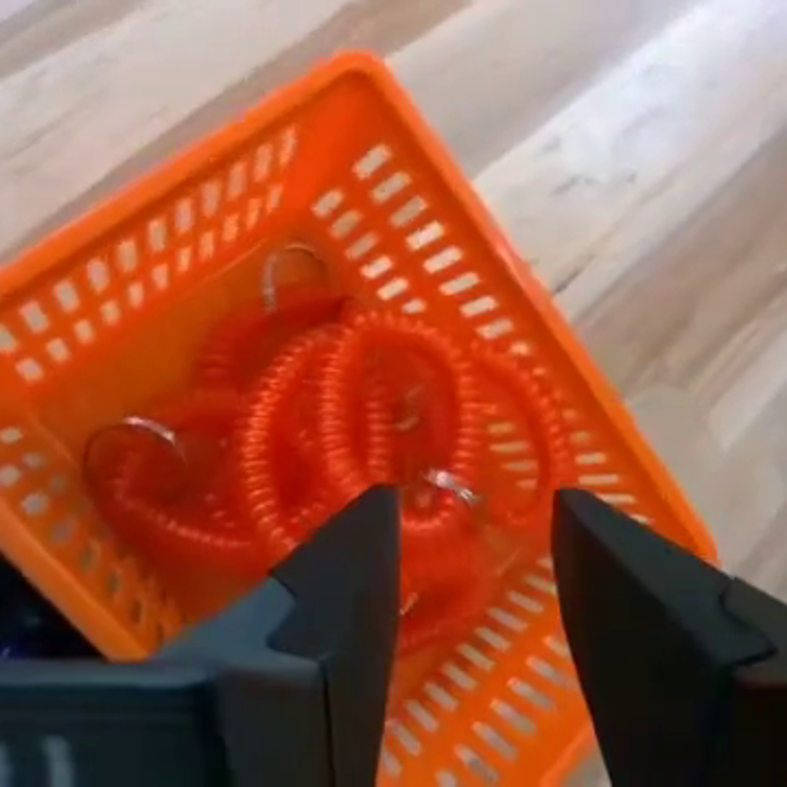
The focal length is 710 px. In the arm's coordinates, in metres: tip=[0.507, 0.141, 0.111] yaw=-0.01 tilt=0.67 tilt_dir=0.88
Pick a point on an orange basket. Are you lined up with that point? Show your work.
Orange basket: at (116, 243)
Spot straight below the gripper: (307, 519)
Offset right in the picture ≈ -0.055 m
Offset up in the picture ≈ 0.052 m
Picture right, in the arm's axes = (cos(yaw), sin(yaw)) = (cos(-0.01), sin(-0.01)) = (1.000, -0.010)
Picture up, in the arm's axes = (-sin(yaw), cos(yaw)) = (0.010, 1.000)
Move = offset right · picture right + offset up · picture up = -0.055 · (1.000, -0.010) + 0.052 · (0.010, 1.000) = (-0.054, 0.053) m
New position = tip + move = (0.507, 0.141) + (-0.054, 0.053) = (0.453, 0.194) m
Length of the move = √((-0.054)² + 0.053²) = 0.076 m
Lined up (within 0.02 m)? 0.076 ≥ 0.02, so no
